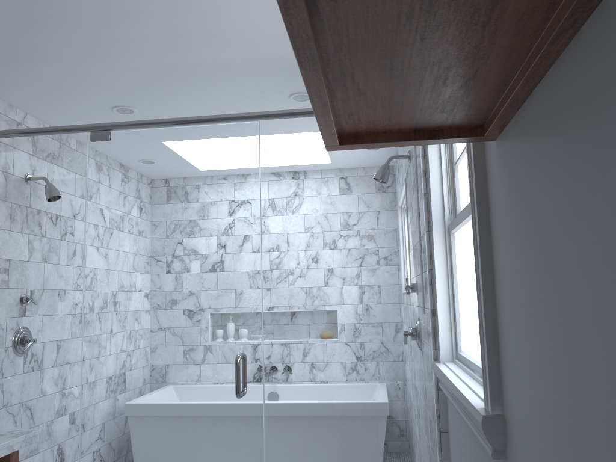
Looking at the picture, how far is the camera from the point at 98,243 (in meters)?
6.25

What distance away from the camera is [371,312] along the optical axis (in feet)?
21.6

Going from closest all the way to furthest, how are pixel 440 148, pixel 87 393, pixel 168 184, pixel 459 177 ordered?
pixel 440 148 < pixel 459 177 < pixel 87 393 < pixel 168 184

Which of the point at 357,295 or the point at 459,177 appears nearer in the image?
the point at 459,177

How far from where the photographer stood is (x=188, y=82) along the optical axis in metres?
2.82

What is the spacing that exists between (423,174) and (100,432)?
14.7 feet

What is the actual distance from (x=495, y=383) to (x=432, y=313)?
1.03m

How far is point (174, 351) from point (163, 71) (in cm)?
424

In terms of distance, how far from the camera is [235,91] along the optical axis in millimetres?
2962

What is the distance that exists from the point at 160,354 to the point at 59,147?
2.83 meters

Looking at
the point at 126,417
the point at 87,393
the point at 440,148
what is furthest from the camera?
the point at 126,417

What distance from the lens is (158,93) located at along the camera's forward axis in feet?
9.73

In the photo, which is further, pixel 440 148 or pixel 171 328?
pixel 171 328

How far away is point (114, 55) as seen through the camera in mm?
2500

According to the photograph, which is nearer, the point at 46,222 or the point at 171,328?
the point at 46,222

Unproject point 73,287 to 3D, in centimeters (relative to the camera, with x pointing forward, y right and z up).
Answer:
(570, -251, -61)

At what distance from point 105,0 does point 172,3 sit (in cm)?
25

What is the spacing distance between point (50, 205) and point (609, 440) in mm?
6407

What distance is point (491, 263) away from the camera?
1200 millimetres

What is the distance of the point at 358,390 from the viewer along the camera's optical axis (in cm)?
603

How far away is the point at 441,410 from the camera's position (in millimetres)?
2141

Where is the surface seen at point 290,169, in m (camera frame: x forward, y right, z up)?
(7.54, -0.25, 0.86)

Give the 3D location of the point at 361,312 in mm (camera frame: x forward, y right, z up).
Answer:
(6552, 654, -1001)
